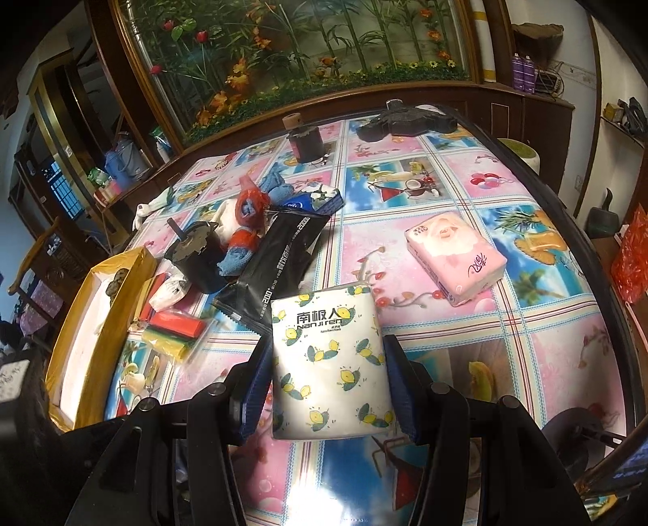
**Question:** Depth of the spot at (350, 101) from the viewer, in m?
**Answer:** It's 1.008 m away.

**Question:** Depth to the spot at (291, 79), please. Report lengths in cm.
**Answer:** The camera is 100.4 cm from the spot at (291, 79).

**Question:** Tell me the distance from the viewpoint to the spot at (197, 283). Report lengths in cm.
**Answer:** It's roughly 24.7 cm from the lens.

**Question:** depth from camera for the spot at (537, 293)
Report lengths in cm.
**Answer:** I'd say 15.2 cm.

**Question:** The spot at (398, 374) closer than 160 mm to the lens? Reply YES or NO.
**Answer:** YES.

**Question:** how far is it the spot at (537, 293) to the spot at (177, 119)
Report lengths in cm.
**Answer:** 180.9 cm or so.

